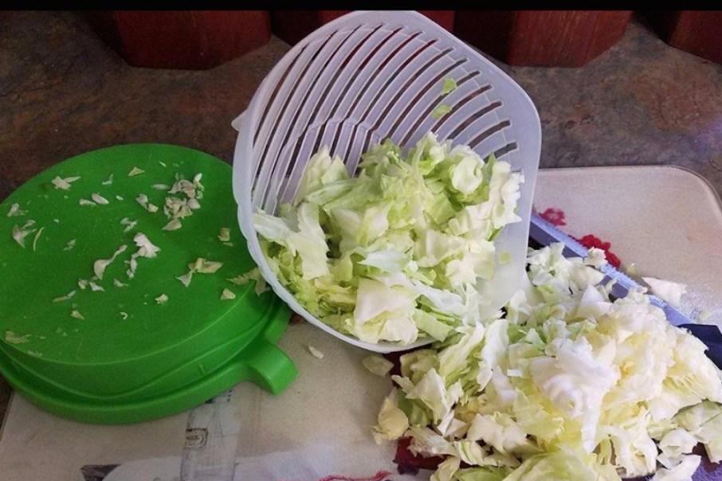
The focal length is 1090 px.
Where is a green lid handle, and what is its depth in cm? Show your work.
Location: (268, 365)
Opposite edges: (248, 345), (286, 385)
Size in the image = sqrt((286 - 248)**2 + (385 - 345)**2) = 55 px
Real size ~ 3.4 cm
Depth = focal length * real size / size in the image = 1090 * 3.4 / 55 = 67.4 cm
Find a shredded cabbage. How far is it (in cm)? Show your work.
Location: (562, 397)
Opposite edges: (382, 410), (721, 387)
Size in the image = sqrt((721 - 382)**2 + (410 - 387)**2) = 340 px
Real size ~ 20.3 cm
Depth = focal length * real size / size in the image = 1090 * 20.3 / 340 = 65.1 cm
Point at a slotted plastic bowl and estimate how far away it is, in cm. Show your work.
Location: (374, 109)
Opposite edges: (235, 122), (539, 129)
Size in the image = sqrt((539 - 235)**2 + (129 - 122)**2) = 304 px
Real size ~ 19.5 cm
Depth = focal length * real size / size in the image = 1090 * 19.5 / 304 = 69.9 cm
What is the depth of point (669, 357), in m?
0.650
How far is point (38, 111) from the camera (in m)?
0.852
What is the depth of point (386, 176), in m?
0.676
